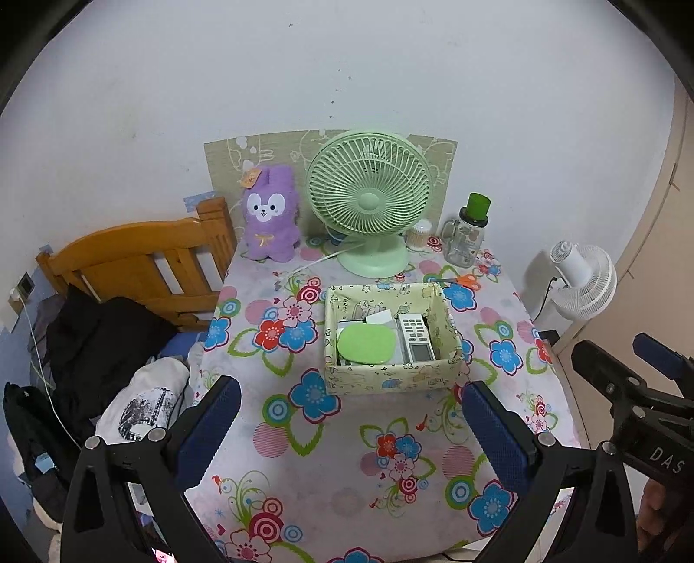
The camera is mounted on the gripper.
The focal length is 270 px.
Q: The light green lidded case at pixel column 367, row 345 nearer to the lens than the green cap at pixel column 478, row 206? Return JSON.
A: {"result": true}
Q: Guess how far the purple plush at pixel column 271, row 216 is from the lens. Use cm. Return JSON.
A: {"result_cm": 54.9}
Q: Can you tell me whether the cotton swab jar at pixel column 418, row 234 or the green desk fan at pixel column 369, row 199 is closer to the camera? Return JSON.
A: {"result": "green desk fan"}
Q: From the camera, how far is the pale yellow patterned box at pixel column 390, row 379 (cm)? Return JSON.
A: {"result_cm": 36.5}
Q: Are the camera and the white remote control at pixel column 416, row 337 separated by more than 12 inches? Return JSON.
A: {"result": true}
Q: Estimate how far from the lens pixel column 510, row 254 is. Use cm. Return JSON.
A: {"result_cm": 80.4}
